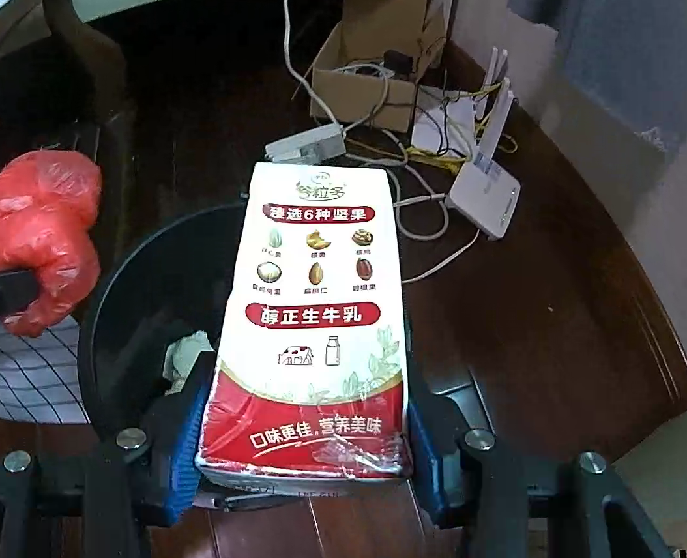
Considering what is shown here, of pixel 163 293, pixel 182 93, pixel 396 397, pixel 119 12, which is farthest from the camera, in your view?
pixel 182 93

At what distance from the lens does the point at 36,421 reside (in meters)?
0.418

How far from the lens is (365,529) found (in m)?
0.404

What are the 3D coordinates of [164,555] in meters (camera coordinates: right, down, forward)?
(-0.203, 0.339, 0.363)

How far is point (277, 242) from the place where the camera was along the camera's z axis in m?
0.121

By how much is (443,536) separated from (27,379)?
1.775 ft

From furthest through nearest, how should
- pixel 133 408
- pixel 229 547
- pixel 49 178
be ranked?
pixel 229 547 → pixel 133 408 → pixel 49 178

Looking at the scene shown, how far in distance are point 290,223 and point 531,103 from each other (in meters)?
0.759

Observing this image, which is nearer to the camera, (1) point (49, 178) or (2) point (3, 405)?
(1) point (49, 178)

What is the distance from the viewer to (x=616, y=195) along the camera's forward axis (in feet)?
1.784

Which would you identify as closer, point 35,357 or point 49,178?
point 49,178

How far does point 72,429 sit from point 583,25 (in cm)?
81.4

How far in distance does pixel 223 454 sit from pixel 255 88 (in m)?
0.890

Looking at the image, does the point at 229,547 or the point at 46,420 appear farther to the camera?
the point at 46,420

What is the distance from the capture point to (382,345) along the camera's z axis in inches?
4.09

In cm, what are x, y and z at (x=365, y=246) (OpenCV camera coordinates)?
(0.7, -1.0, 12.3)

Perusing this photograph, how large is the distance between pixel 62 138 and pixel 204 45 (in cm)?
55.3

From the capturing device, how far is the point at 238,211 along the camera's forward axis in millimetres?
326

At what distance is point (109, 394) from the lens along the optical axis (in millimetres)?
251

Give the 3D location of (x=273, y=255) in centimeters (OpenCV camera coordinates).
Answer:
(-2.1, -0.7, 11.8)

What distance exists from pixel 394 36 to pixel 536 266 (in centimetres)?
60.3

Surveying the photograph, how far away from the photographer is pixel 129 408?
0.277 metres

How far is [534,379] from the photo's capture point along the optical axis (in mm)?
507
